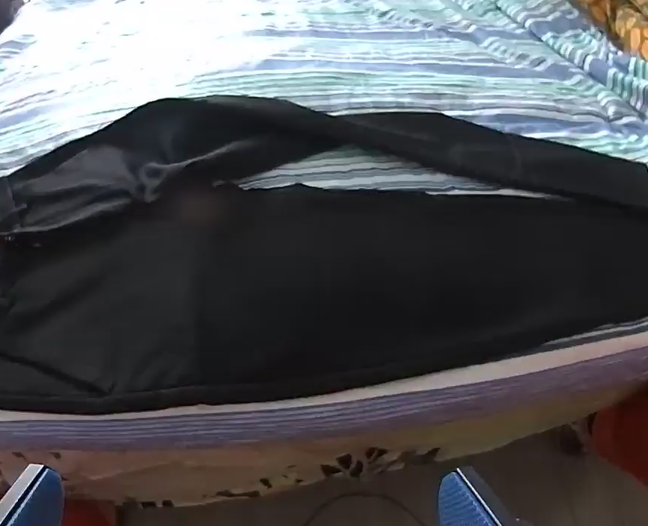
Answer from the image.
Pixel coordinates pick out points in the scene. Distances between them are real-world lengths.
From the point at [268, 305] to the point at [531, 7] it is 44.3 inches.
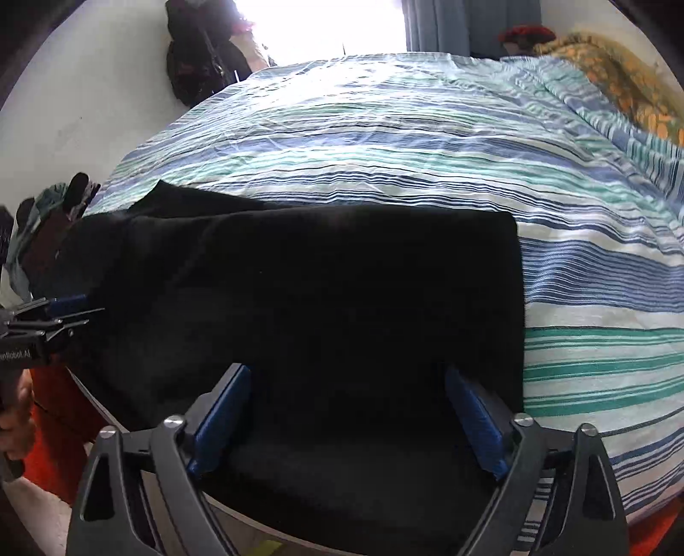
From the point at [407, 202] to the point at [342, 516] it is 7.1 inches.
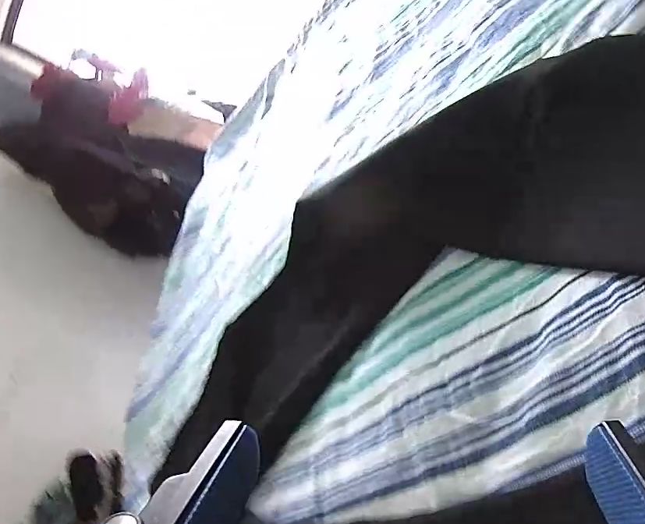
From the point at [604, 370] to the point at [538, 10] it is 12.3 inches.
